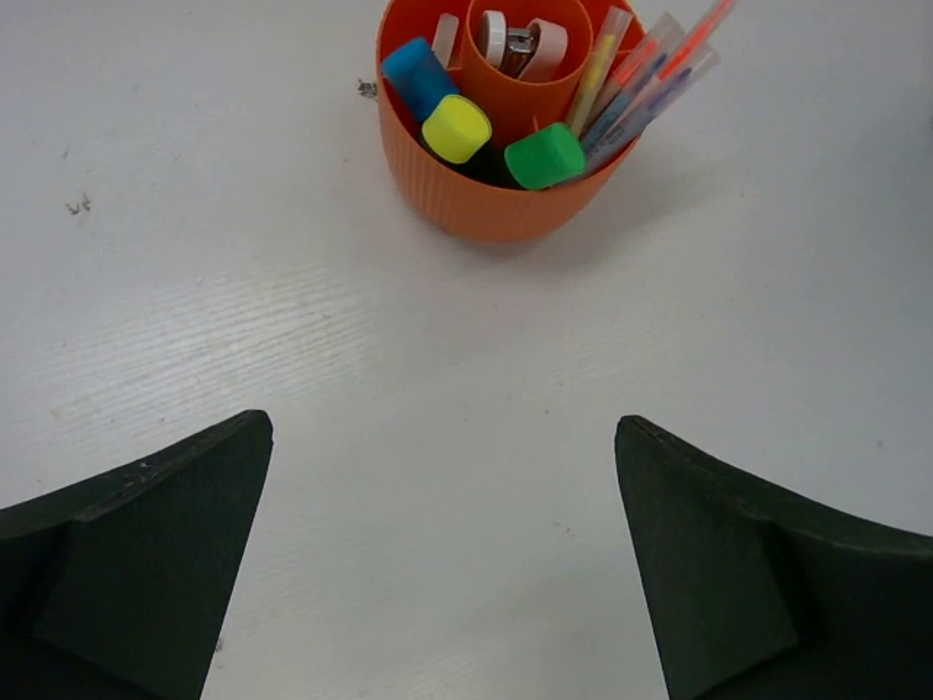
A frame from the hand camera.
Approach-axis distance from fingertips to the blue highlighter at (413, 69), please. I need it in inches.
The blue highlighter at (413, 69): 7.8 inches.
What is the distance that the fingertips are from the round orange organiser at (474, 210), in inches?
Something like 7.4 inches.
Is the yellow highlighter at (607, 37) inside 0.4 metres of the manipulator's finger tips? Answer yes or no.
yes
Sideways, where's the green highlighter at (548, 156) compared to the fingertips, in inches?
1.8 inches to the right, approximately.
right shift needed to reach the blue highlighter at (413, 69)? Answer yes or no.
no
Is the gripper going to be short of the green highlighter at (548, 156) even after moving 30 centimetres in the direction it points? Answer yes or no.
no
